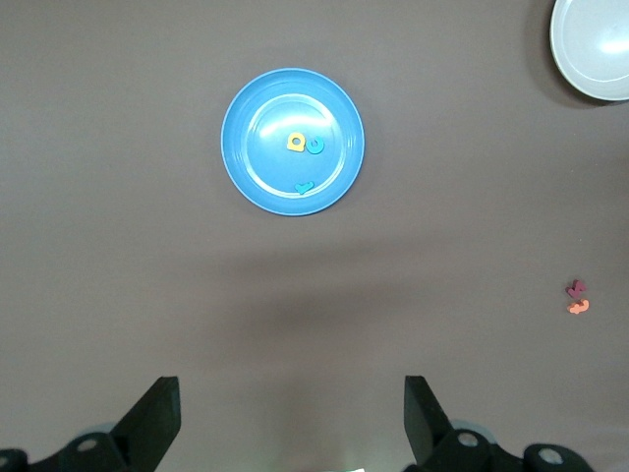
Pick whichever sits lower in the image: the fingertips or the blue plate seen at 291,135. the fingertips
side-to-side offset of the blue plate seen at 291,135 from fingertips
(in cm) left: 2.7 cm
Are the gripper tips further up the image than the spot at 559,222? no
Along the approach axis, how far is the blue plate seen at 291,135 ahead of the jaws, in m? about 0.388 m
